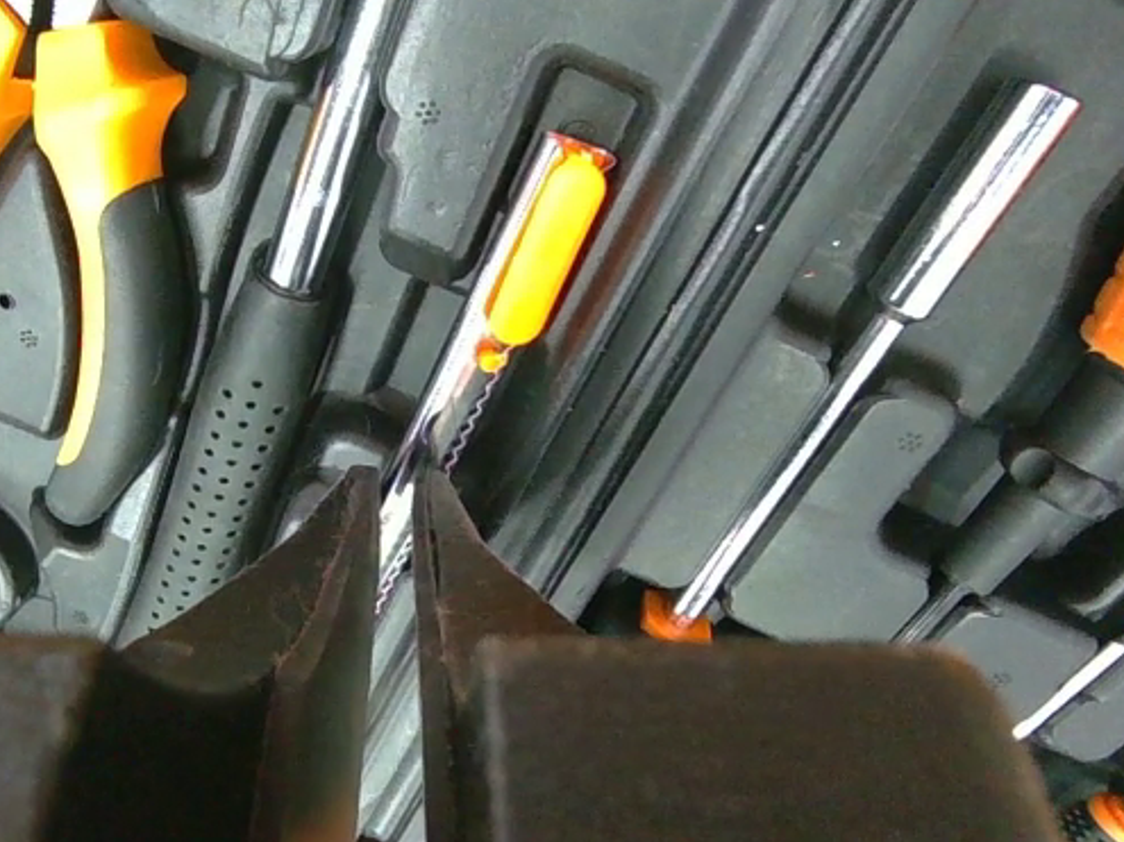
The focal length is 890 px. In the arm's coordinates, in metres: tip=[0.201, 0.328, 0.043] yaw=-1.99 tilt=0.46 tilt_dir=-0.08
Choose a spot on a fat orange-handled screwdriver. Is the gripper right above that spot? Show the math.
Fat orange-handled screwdriver: pixel (1104, 423)
Where the gripper would land: (407, 462)
Offset right in the picture: about 0.104 m
Offset up in the picture: about 0.021 m
Picture right, in the arm's axes = (cos(yaw), sin(yaw)) = (cos(-1.99), sin(-1.99)) = (-0.407, -0.913)
Picture up, in the arm's axes = (-sin(yaw), cos(yaw)) = (0.913, -0.407)
Move = offset right * picture right + offset up * picture up = 0.104 * (-0.407, -0.913) + 0.021 * (0.913, -0.407) = (-0.023, -0.103) m
Target = tip + move = (0.201, 0.328) + (-0.023, -0.103) = (0.178, 0.225) m
Length of the move = sqrt((-0.023)^2 + (-0.103)^2) = 0.106 m
Lined up (within 0.02 m)? 0.106 >= 0.02, so no
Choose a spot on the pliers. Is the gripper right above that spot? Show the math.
Pliers: pixel (101, 98)
Where the gripper would land: (407, 462)
Offset right in the picture: about -0.043 m
Offset up in the picture: about 0.063 m
Picture right, in the arm's axes = (cos(yaw), sin(yaw)) = (cos(-1.99), sin(-1.99)) = (-0.407, -0.913)
Picture up, in the arm's axes = (-sin(yaw), cos(yaw)) = (0.913, -0.407)
Move = offset right * picture right + offset up * picture up = -0.043 * (-0.407, -0.913) + 0.063 * (0.913, -0.407) = (0.075, 0.014) m
Target = tip + move = (0.201, 0.328) + (0.075, 0.014) = (0.276, 0.342) m
Length of the move = sqrt(0.075^2 + 0.014^2) = 0.076 m
Lined up (within 0.02 m)? 0.076 >= 0.02, so no
